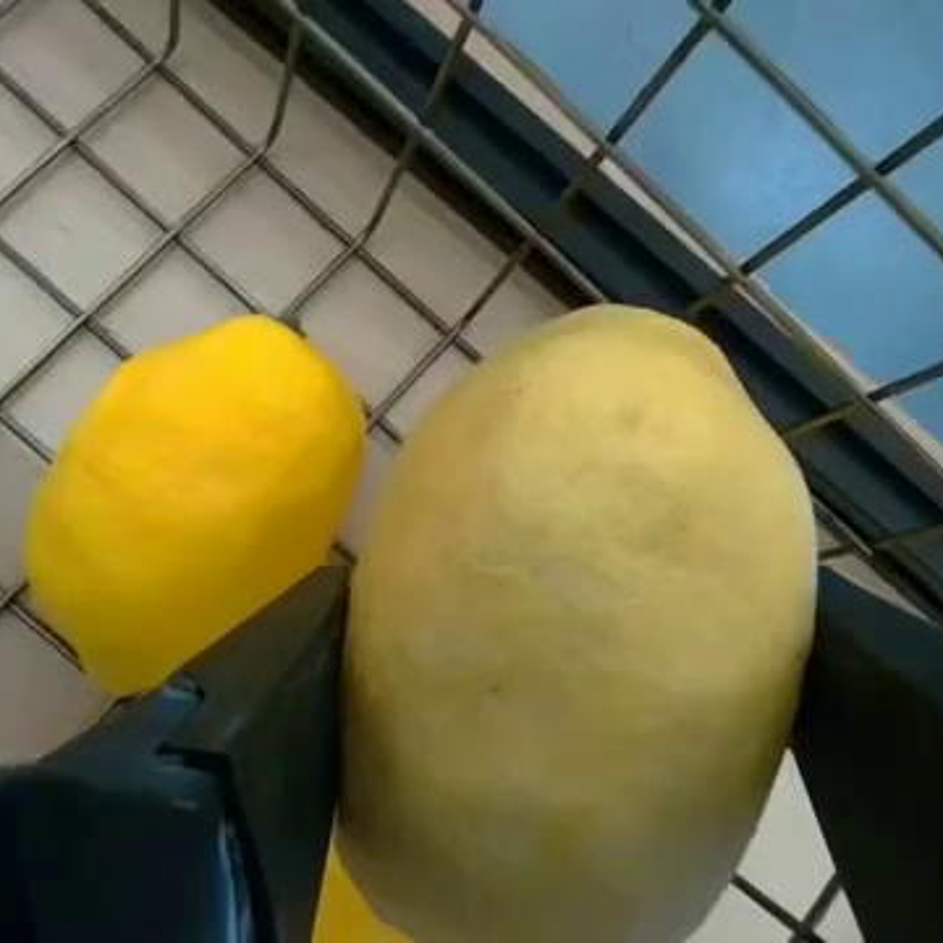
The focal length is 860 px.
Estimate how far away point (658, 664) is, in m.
0.081
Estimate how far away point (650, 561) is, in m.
0.083
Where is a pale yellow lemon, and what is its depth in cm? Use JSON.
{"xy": [580, 616], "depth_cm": 8.2}
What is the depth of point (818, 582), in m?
0.098
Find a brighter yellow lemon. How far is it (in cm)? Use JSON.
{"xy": [192, 493], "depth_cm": 13.6}
